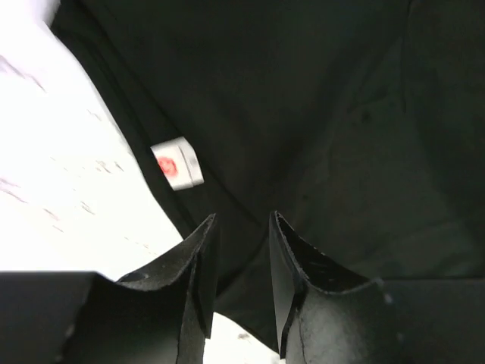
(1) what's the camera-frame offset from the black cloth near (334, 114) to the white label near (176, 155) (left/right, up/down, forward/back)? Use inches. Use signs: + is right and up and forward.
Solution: (-4.2, -1.1, -0.2)
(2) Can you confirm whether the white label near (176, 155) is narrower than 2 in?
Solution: Yes.
